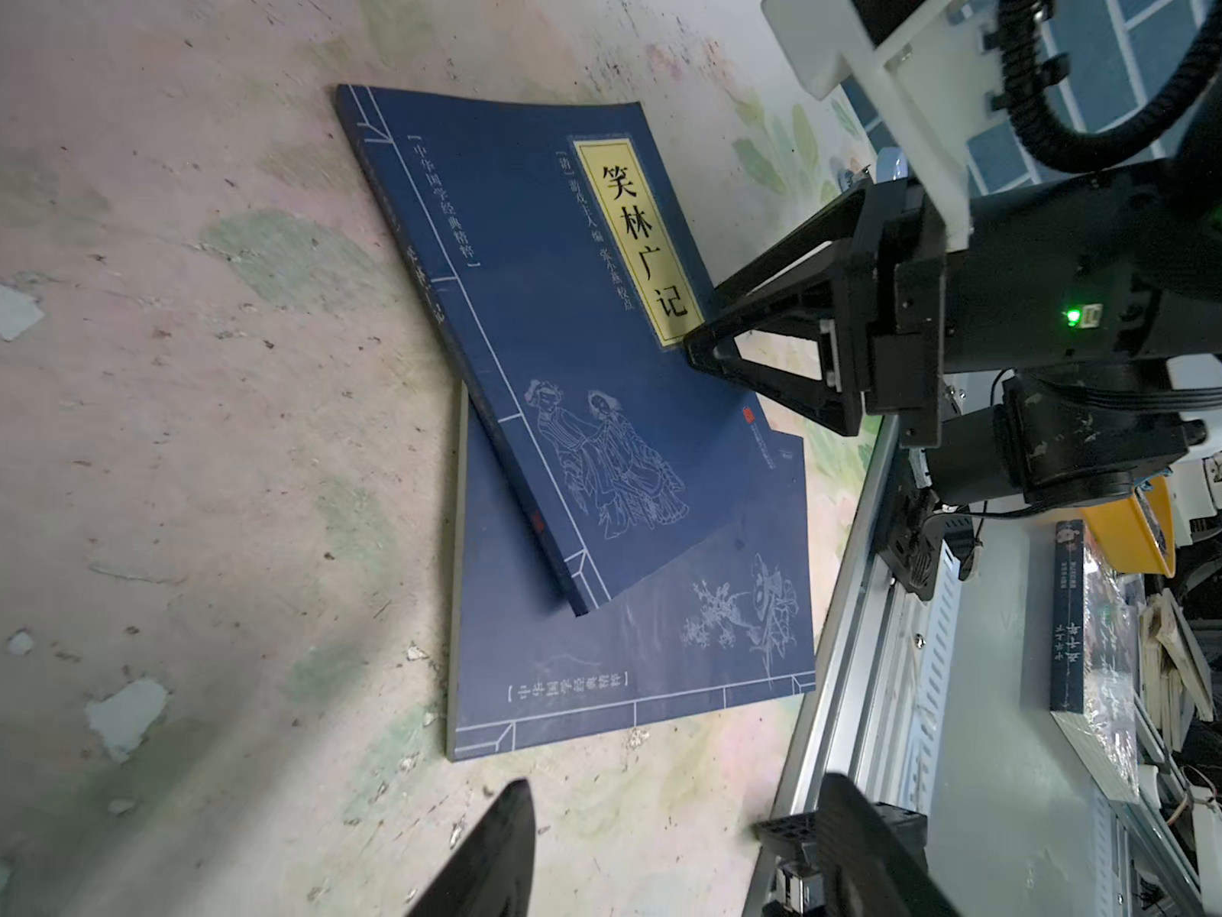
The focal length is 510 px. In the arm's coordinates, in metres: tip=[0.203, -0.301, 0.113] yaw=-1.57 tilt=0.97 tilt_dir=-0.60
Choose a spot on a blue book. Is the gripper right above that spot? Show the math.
Blue book: pixel (528, 205)
Going straight down, the gripper lands at: (481, 743)
Error right in the image ~ -0.001 m
Error up in the image ~ 0.190 m
Image right, in the arm's axes = (cos(yaw), sin(yaw)) = (cos(-1.57), sin(-1.57)) = (0.001, -1.000)
Image up, in the arm's axes = (-sin(yaw), cos(yaw)) = (1.000, 0.001)
Move = error right * image right + error up * image up = -0.001 * (0.001, -1.000) + 0.190 * (1.000, 0.001) = (0.190, 0.001) m
New position = tip + move = (0.203, -0.301) + (0.190, 0.001) = (0.393, -0.300) m
Length of the move = sqrt(0.190**2 + 0.001**2) = 0.190 m
Lined up (within 0.02 m)? 0.190 >= 0.02, so no
